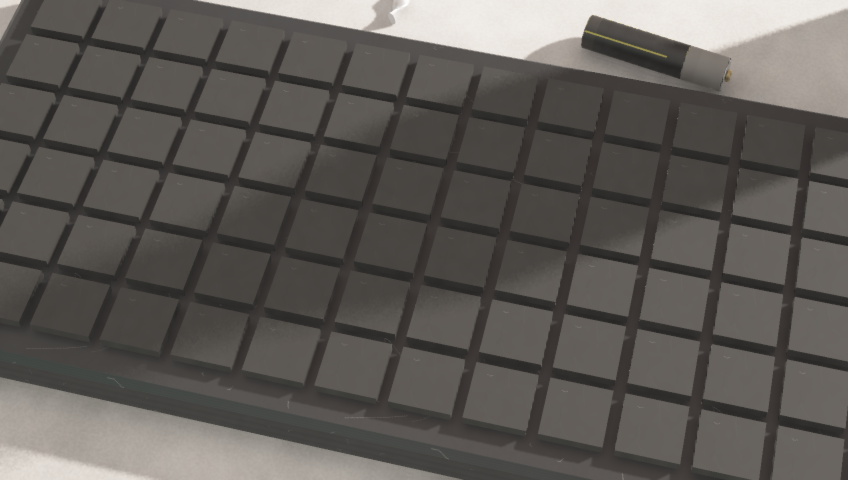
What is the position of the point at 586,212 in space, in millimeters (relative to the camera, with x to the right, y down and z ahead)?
(44, -7, 408)

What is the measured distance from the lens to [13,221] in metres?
0.404

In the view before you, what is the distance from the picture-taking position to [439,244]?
399 millimetres

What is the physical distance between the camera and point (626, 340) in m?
0.386

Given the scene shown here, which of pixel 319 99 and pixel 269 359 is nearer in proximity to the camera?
pixel 269 359

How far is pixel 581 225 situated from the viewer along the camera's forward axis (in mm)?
405

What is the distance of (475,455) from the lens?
0.368m

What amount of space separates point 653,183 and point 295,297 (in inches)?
4.03

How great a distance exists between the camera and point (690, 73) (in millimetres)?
444

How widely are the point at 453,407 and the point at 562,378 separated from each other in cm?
2.9

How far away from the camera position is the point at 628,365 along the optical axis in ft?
1.252

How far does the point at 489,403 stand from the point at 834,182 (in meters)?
0.118

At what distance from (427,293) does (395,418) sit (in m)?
0.036

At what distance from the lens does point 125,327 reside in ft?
1.264

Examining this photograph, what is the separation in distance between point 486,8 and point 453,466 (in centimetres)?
16.0

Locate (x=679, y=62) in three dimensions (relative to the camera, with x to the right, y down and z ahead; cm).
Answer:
(7.5, -5.2, 44.3)

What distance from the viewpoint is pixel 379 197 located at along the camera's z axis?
16.03 inches

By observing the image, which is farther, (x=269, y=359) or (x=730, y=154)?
(x=730, y=154)

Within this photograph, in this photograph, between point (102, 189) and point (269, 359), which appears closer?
point (269, 359)

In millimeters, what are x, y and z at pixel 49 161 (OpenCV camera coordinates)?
(-103, -22, 415)

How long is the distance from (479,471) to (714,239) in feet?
0.295
